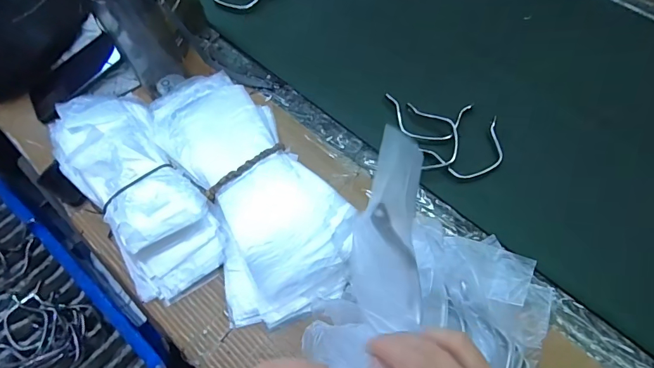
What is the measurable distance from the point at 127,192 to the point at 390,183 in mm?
362

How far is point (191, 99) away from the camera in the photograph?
0.566 metres

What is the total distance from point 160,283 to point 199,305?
0.054 m

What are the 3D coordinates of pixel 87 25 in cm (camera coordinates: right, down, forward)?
(-39.0, -25.8, 65.1)

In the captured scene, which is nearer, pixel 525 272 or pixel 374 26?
pixel 525 272

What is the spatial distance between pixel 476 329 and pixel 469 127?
11.88 inches

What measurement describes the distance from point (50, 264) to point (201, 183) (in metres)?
0.448

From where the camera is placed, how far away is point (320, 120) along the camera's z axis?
597 mm

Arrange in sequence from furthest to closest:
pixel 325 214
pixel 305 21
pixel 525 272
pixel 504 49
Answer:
pixel 305 21 → pixel 504 49 → pixel 325 214 → pixel 525 272

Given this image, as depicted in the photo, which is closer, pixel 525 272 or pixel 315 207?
pixel 525 272

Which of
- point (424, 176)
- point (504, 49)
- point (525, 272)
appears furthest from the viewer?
point (504, 49)

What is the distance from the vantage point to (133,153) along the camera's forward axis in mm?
532

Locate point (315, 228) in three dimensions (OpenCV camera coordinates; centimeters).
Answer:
(-1.4, 5.3, 47.9)

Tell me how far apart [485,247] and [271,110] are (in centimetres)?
35.7

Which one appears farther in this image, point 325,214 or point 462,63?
point 462,63

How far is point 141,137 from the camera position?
541 mm

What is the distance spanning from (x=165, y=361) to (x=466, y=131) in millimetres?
582

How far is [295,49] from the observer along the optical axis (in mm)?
713

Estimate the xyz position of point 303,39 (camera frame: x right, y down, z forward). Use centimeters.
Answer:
(-4.2, -26.0, 71.7)

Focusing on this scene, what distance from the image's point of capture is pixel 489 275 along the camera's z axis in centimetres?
40.3

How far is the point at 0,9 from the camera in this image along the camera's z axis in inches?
24.00

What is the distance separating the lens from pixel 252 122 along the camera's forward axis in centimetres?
53.6

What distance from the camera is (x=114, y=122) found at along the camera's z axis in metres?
0.537
